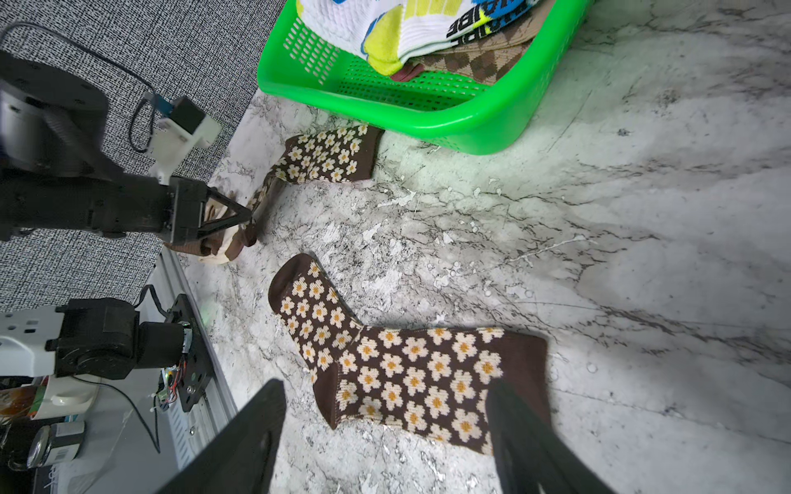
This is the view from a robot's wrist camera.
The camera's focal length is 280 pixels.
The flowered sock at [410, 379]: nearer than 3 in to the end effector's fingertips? no
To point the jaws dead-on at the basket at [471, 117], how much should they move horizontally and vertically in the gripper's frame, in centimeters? The in-plane displacement from the gripper axis to the basket at [471, 117] amounts to 5.0 cm right and 7.5 cm up.
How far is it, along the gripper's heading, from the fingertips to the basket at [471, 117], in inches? Projected onto the approach axis, the distance from the fingertips to the basket at [471, 117] comes to 4.5 in.
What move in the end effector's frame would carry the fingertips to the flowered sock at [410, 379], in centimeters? The hand-frame displacement from the fingertips to the flowered sock at [410, 379] is 2.0 cm right, 11.7 cm down and 9.9 cm forward.
